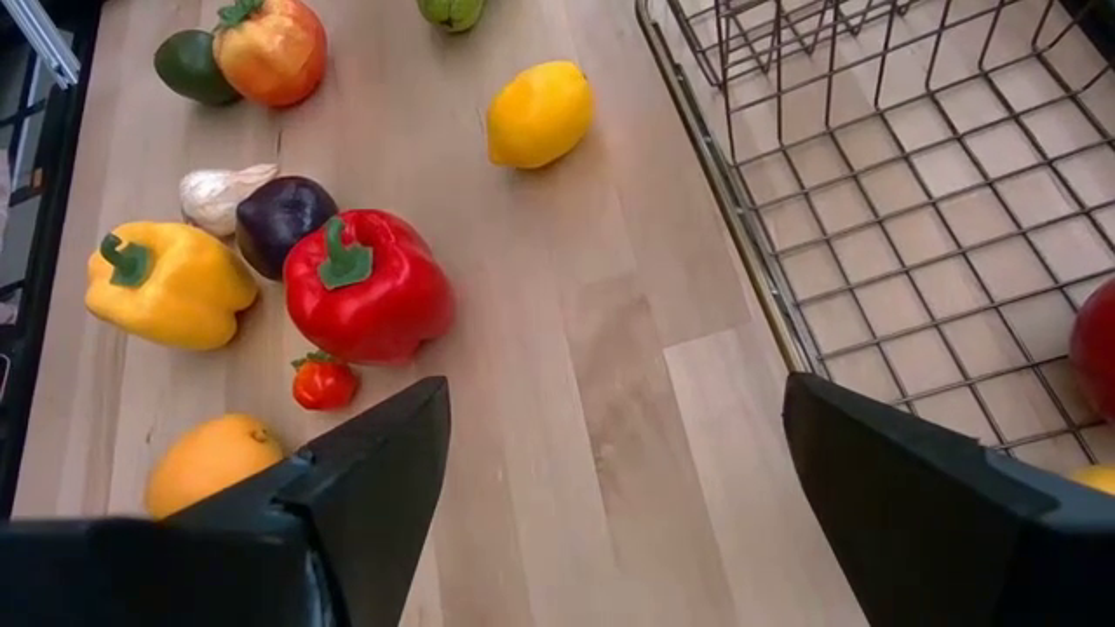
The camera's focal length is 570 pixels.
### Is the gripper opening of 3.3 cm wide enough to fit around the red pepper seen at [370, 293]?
No

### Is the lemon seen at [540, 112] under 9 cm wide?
Yes

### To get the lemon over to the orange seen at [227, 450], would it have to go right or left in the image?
left

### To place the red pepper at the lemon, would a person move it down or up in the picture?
up

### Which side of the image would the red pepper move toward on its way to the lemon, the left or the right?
right

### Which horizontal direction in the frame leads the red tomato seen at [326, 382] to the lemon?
right

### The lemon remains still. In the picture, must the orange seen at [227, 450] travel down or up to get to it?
up

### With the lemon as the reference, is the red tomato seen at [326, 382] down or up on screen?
down

